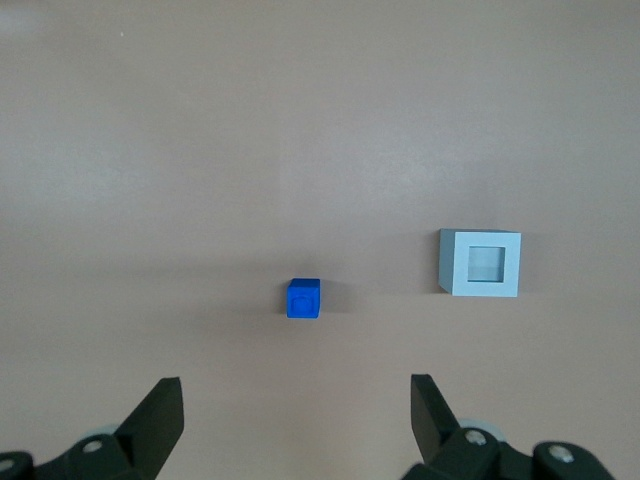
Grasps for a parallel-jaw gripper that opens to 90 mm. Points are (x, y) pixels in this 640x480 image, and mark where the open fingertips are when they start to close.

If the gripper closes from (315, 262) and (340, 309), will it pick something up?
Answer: No

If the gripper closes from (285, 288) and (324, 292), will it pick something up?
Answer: Yes

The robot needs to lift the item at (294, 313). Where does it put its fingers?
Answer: [[283, 297], [325, 298]]

